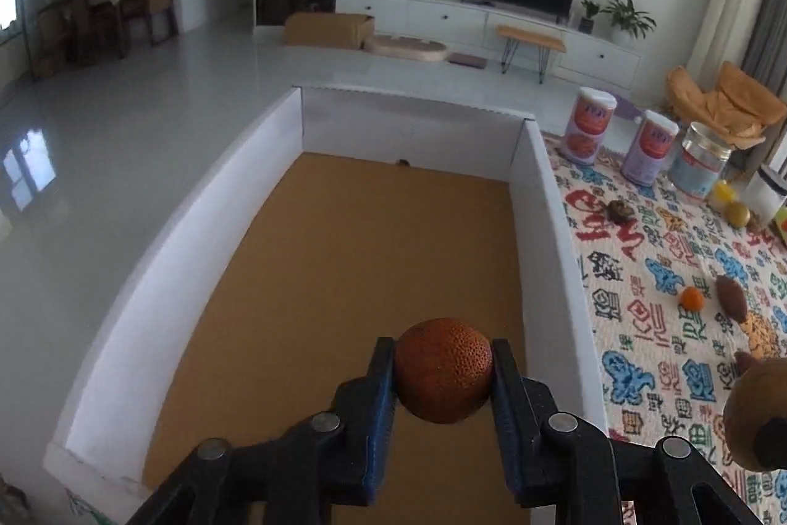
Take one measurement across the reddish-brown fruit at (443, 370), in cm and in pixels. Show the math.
Real size: about 3.2 cm
Opposite edges: (443, 318), (443, 423)
Size in pixels = 423 - 318 = 105 px
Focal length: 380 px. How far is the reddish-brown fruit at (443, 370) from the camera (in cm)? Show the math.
Depth = focal length * real size / size in pixels = 380 * 3.2 / 105 = 11.6 cm
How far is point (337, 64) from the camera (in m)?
2.282
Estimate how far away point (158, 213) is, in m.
1.195
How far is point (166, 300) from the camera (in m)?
0.240
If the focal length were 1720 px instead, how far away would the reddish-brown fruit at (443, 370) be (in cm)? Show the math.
Depth = focal length * real size / size in pixels = 1720 * 3.2 / 105 = 52.4 cm
